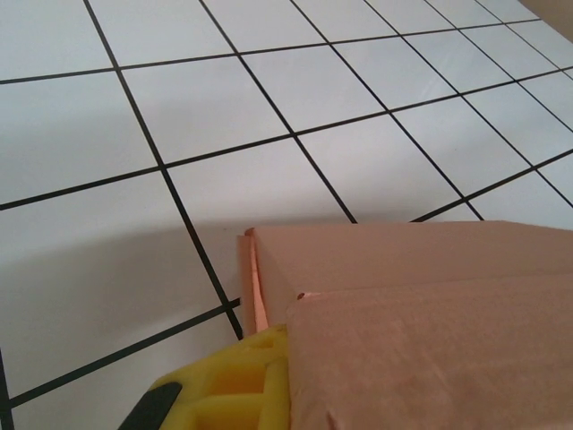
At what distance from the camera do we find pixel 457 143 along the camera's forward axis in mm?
309

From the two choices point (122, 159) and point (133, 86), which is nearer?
point (122, 159)

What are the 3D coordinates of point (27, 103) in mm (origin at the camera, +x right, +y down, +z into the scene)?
(-168, -74, 228)

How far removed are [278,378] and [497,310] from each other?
0.05 m

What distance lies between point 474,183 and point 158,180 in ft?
0.80

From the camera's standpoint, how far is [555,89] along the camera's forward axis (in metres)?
0.41

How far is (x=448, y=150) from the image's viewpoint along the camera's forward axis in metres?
0.30

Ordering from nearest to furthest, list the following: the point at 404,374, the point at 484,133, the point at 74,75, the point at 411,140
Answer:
1. the point at 404,374
2. the point at 74,75
3. the point at 411,140
4. the point at 484,133

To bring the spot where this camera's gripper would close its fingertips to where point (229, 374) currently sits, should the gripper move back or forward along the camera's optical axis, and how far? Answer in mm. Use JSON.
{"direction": "back", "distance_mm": 22}

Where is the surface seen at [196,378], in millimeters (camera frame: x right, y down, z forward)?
(-17, 30, 66)

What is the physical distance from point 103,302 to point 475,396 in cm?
17.0

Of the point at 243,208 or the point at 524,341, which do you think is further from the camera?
the point at 243,208

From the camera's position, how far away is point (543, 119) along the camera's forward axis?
0.36 metres

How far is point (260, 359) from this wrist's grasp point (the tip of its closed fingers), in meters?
0.02

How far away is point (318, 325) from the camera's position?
7.4 cm

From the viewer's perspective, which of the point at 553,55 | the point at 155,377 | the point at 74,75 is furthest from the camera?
the point at 553,55

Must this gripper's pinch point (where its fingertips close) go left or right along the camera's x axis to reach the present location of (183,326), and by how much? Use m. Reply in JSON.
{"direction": "left", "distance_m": 0.052}

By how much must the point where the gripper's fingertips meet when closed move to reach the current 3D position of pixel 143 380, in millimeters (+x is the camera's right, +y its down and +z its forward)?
(-66, 40, 67)

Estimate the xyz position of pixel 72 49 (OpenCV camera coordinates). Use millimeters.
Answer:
(-159, -126, 263)

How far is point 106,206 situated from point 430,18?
17.20 inches

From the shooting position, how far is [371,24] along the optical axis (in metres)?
0.39

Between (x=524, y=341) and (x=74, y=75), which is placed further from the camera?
(x=74, y=75)

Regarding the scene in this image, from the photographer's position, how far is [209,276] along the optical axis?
0.636 feet

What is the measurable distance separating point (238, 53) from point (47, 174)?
18.4 centimetres

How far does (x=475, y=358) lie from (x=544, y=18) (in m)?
0.66

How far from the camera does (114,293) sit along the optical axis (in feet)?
0.58

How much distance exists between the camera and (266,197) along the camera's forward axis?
0.23 metres
